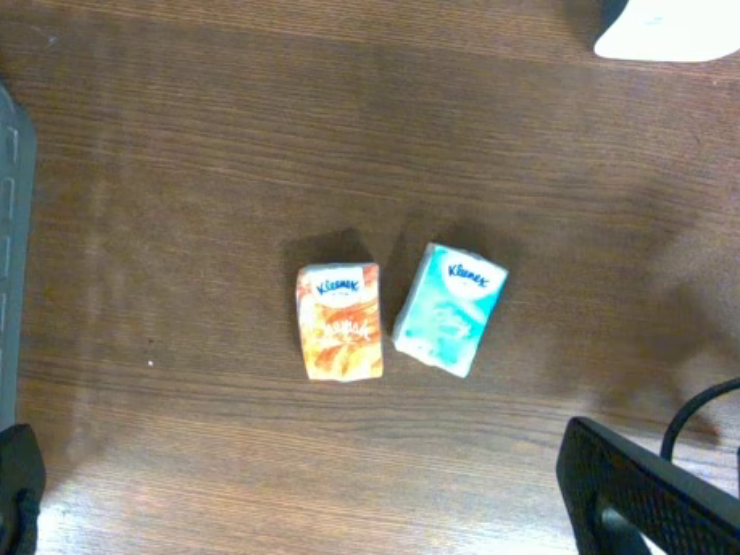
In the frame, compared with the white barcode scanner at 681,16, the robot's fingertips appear lower.
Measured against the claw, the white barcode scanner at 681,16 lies right.
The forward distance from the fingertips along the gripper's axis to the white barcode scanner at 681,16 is 0.266 metres.
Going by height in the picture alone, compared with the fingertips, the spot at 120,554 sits lower.
